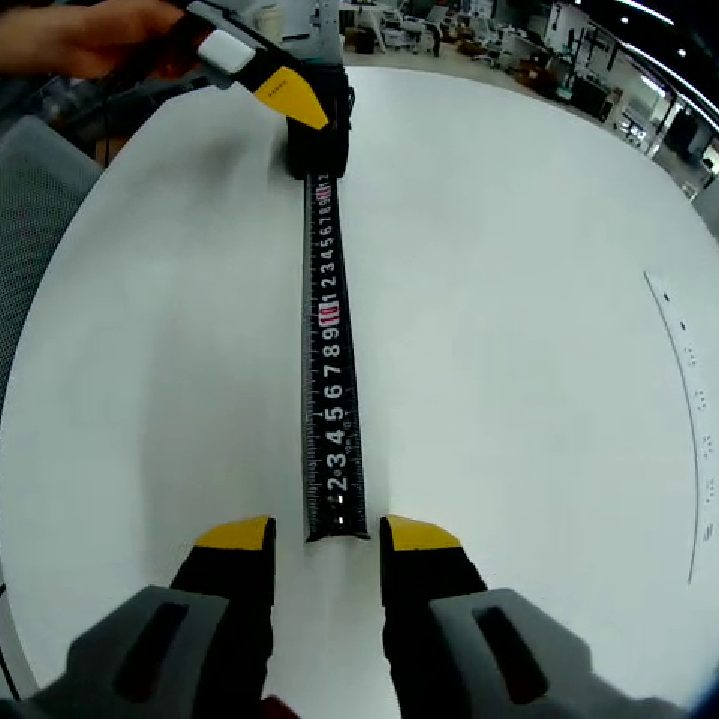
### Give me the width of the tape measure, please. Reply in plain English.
Measured across, the tape measure comes to 23 millimetres.

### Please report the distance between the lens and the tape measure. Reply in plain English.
The estimated depth of the tape measure from the camera is 123 millimetres.

